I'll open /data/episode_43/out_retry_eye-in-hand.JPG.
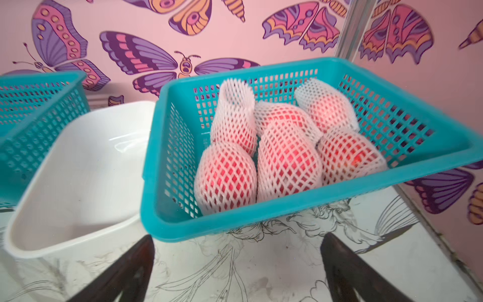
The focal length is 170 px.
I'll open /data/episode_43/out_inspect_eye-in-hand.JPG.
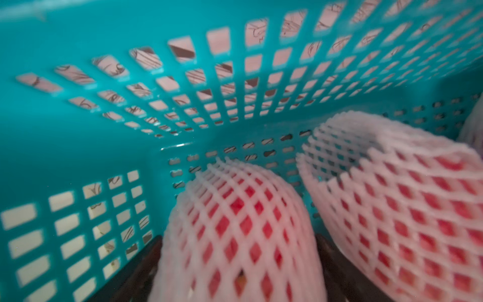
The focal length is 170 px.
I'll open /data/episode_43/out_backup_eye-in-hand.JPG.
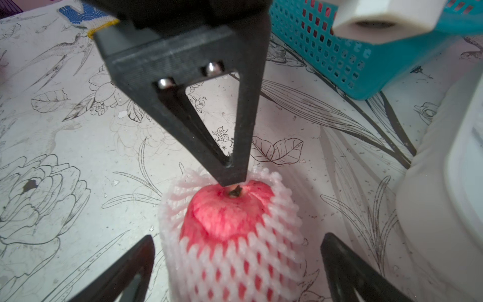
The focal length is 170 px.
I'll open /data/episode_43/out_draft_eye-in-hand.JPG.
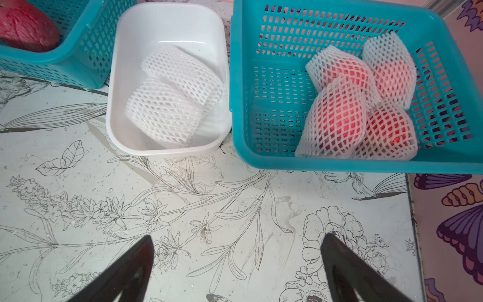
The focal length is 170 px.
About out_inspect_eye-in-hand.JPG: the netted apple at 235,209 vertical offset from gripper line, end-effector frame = up 32mm
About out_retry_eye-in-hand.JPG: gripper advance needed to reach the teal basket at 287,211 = 38mm
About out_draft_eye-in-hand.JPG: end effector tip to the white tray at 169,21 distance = 360mm
